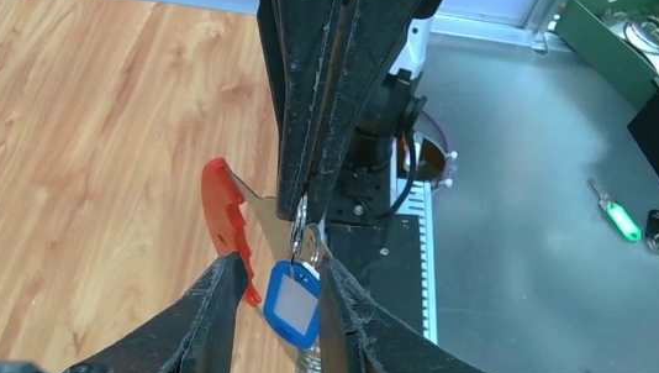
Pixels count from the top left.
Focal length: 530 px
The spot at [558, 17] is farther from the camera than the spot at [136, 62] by 0.14 m.
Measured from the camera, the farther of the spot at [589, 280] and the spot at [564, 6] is the spot at [564, 6].
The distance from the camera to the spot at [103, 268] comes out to 0.51 m.
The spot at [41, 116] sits 0.61 m from the camera.
